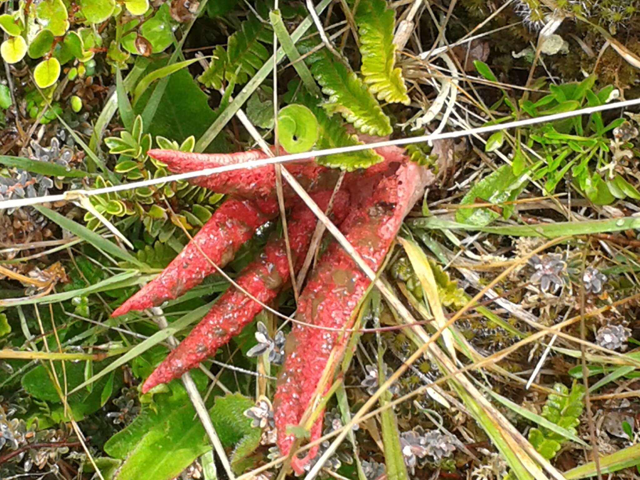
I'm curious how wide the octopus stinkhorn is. Just about 7.1 centimetres.
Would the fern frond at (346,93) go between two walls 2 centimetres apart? yes
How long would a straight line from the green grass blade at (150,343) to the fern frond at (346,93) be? Estimated: 6.8 centimetres.
